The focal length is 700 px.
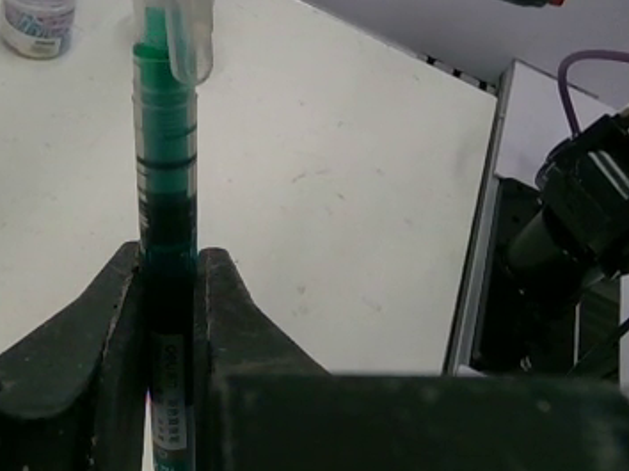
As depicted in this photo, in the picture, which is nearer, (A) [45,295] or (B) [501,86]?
(A) [45,295]

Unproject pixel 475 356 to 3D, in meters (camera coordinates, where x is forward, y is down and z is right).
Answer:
(0.499, 0.080, 0.106)

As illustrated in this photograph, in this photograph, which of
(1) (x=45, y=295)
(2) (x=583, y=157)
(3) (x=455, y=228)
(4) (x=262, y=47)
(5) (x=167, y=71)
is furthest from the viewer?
(4) (x=262, y=47)

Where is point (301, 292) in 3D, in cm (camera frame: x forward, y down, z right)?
(48.4, 3.8, -1.0)

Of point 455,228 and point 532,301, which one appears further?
point 455,228

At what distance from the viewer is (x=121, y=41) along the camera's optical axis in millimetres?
567

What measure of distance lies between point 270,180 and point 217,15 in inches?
7.96

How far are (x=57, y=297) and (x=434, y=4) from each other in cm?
51.1

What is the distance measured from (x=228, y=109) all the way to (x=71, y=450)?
0.52m

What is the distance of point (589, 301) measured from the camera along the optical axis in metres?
0.58

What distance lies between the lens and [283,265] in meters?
0.49

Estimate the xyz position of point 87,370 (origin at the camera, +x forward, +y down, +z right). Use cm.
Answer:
(8.0, 1.6, -2.7)

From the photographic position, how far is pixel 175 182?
11.0cm

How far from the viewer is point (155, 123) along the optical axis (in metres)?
0.10

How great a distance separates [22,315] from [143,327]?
1.009 feet

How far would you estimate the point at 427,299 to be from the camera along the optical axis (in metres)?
0.53

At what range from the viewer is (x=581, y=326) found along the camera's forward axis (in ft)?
1.83

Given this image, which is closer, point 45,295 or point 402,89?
point 45,295

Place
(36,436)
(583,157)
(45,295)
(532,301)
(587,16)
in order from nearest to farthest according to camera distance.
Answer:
(36,436), (45,295), (583,157), (532,301), (587,16)

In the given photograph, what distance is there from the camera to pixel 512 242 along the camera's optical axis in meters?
0.56

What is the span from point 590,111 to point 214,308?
731 mm

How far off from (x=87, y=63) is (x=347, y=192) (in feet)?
0.77

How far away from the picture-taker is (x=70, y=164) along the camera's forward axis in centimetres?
47.2
